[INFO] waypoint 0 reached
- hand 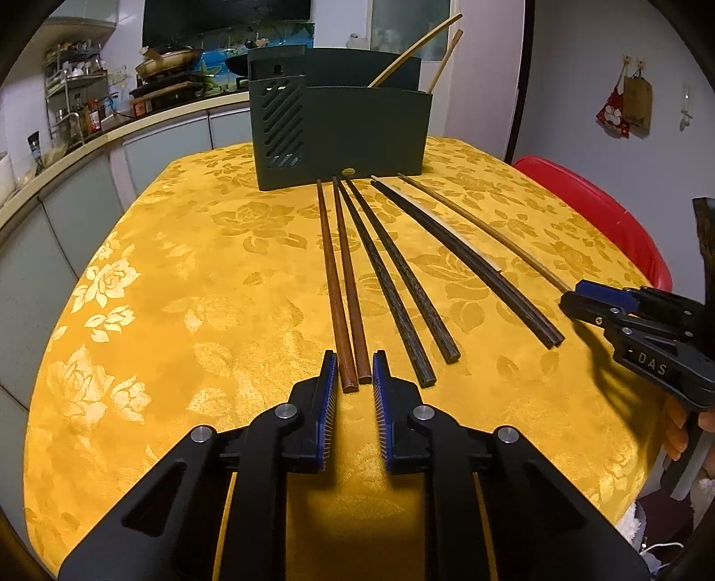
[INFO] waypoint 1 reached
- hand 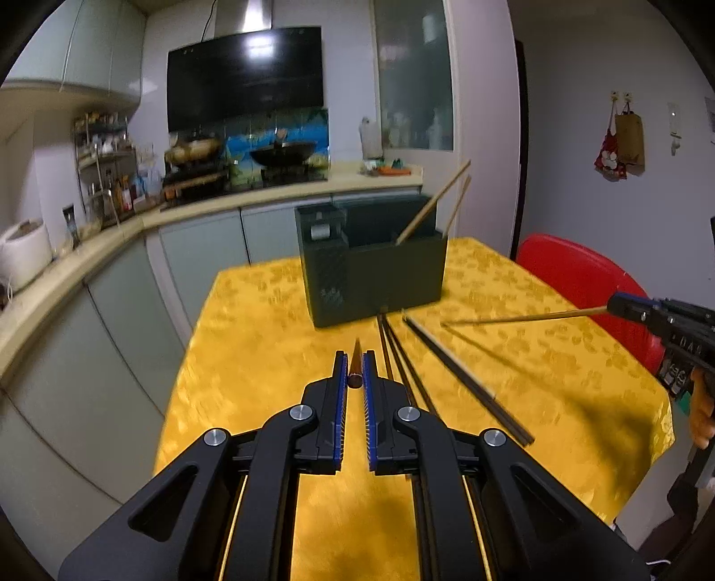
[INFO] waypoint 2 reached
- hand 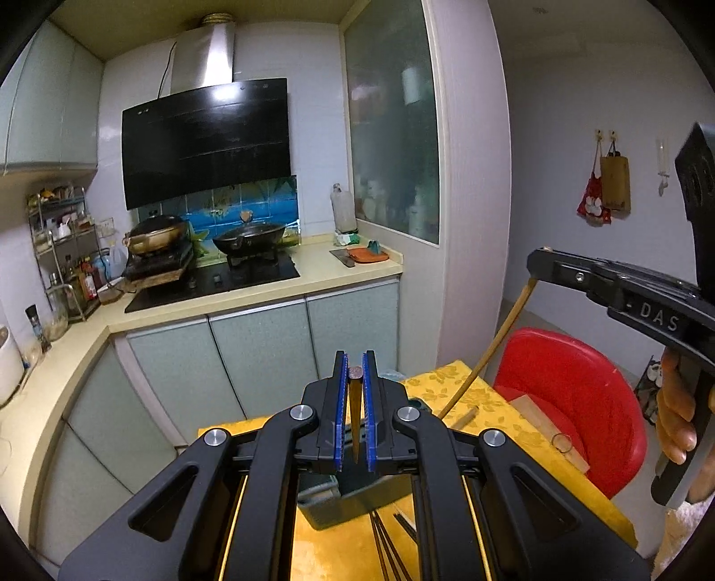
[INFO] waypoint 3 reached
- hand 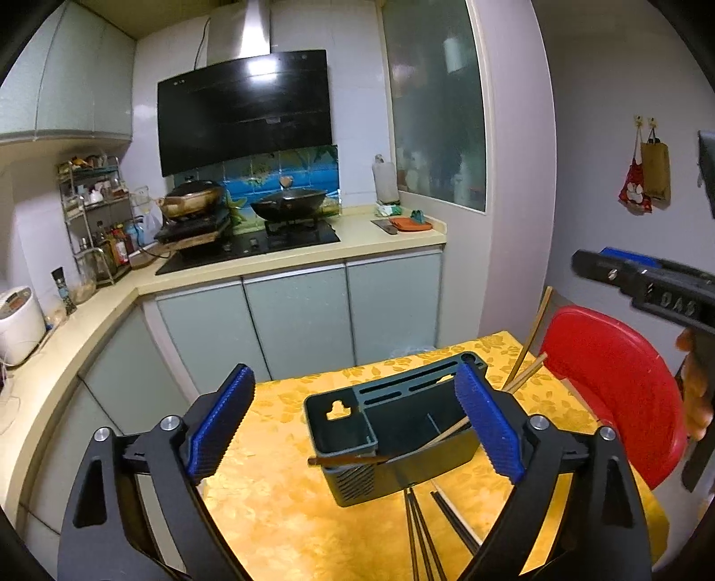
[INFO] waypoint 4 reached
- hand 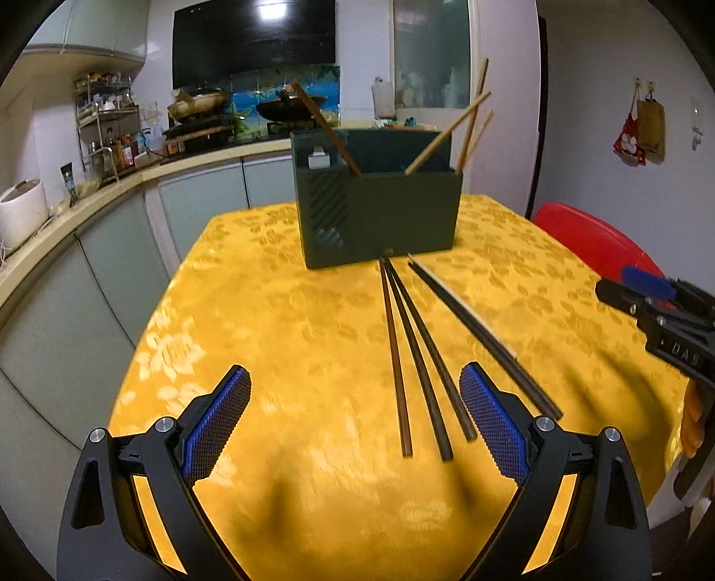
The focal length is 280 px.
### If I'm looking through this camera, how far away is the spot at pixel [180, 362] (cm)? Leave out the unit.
21.5

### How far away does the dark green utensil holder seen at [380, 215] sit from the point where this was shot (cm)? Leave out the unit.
31.3

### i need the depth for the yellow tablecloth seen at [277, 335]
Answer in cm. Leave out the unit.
24.6

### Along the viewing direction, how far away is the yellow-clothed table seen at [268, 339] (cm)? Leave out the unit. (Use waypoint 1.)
37.0

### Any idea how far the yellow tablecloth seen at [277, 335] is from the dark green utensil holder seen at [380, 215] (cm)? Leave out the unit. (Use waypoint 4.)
17.9

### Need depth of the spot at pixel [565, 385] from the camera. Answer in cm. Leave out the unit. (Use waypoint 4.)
18.3

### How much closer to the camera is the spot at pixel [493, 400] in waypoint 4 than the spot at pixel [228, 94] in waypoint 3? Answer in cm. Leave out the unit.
81.9

